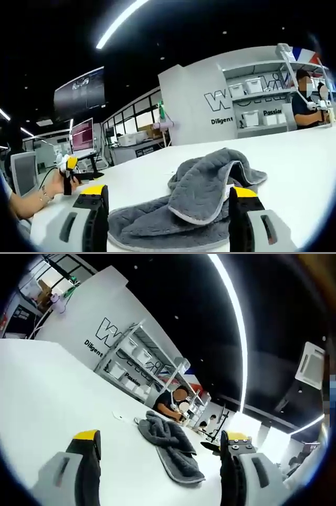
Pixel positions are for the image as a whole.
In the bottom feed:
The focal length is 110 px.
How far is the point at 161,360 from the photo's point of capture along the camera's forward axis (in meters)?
3.093

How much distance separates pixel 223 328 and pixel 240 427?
17.377 feet

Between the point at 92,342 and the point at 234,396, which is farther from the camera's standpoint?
the point at 234,396

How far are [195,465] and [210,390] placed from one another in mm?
5443

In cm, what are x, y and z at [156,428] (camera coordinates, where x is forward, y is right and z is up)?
(36.1, -2.5, -16.5)

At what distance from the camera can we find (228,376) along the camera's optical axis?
3.372 metres

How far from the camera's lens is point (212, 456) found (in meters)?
0.598

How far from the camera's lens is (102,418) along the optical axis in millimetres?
260

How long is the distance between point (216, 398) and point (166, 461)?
19.961 feet

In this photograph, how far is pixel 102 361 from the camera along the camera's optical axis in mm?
2172

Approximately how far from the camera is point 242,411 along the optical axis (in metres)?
4.701

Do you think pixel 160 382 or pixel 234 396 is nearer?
pixel 160 382

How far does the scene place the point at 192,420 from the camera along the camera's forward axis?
5.086 meters

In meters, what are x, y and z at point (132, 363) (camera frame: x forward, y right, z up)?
(2.722, -0.781, 0.450)

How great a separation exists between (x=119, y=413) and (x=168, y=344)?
124.44 inches

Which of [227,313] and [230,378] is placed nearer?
[227,313]

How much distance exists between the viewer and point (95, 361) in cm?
212.8
